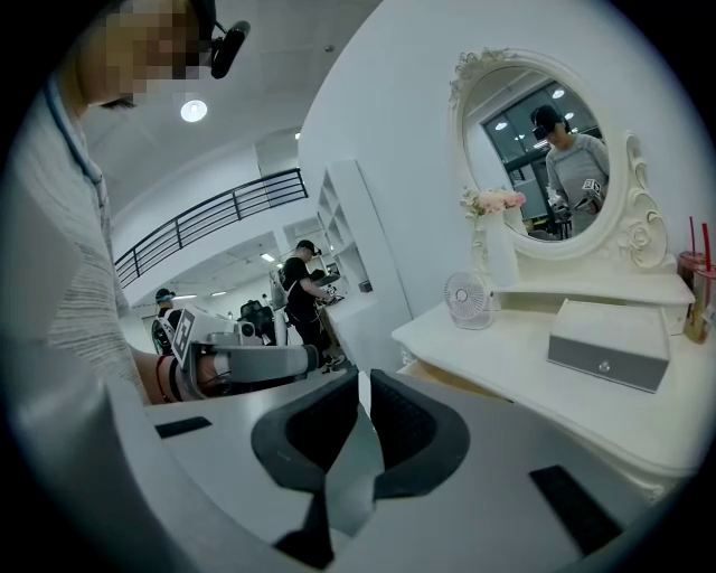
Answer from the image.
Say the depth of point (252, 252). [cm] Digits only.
398.1
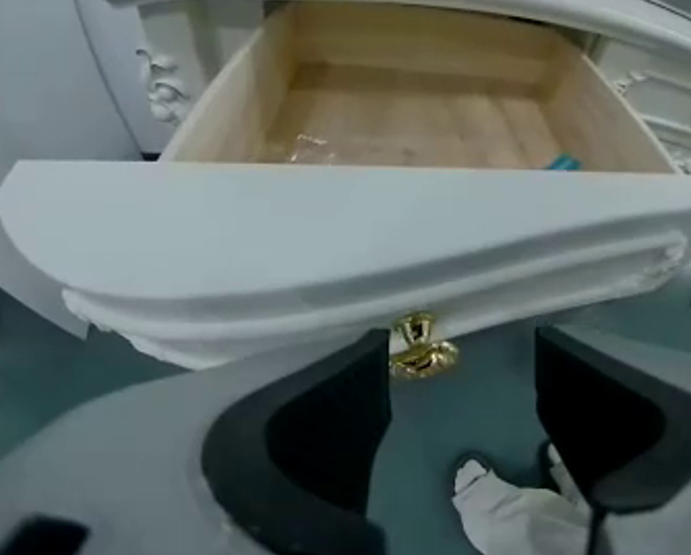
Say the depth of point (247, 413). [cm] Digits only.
6.6
